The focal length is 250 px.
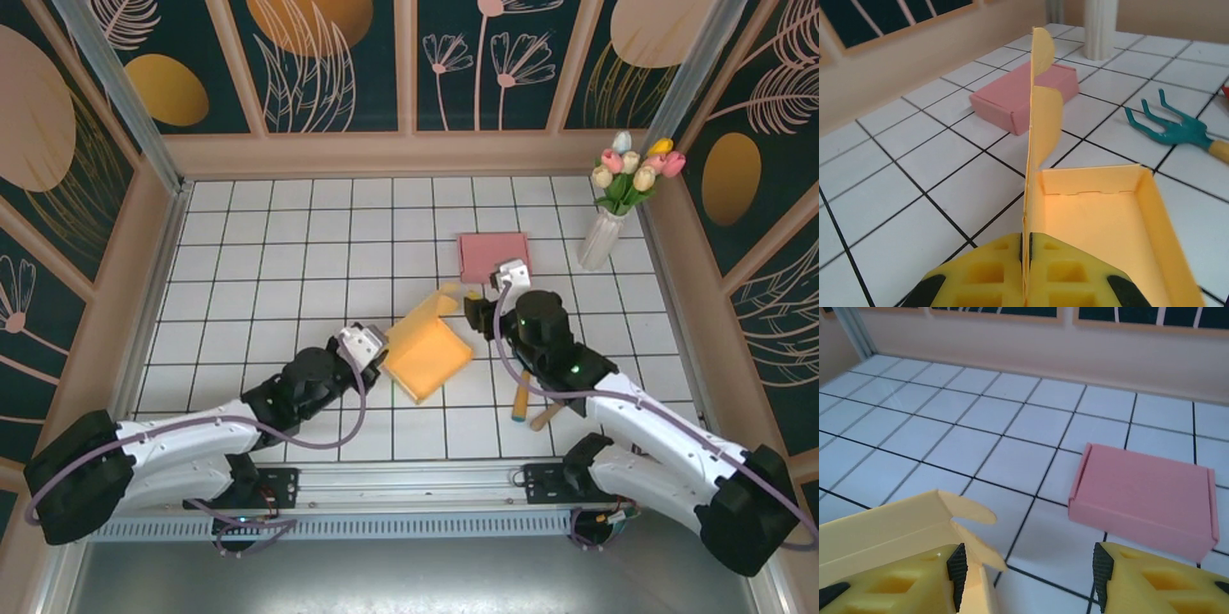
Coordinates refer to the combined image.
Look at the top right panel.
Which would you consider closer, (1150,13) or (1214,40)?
(1214,40)

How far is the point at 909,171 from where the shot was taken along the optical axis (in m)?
0.359

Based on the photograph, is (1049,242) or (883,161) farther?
(883,161)

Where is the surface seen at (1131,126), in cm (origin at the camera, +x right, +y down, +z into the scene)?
(15.3, -3.9, 35.5)

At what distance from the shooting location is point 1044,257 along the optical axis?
0.238ft

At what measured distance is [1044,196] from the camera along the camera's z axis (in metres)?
0.284

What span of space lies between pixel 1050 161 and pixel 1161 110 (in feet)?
0.617

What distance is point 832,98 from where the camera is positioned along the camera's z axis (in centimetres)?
48.9

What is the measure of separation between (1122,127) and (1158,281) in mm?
210

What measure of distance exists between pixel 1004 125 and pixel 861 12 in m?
0.365

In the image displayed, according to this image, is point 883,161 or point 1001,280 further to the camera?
point 883,161

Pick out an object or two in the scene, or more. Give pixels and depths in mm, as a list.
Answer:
- teal hand rake [1177,131]: 323 mm
- box tray [1101,224]: 251 mm

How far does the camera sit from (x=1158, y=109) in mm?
375

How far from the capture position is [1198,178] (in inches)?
10.82

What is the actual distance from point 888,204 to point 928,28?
1.399 feet

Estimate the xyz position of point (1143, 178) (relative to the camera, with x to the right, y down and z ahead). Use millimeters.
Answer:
(120, 24, 252)

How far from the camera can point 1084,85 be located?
0.459 m

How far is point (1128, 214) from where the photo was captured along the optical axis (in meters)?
0.253
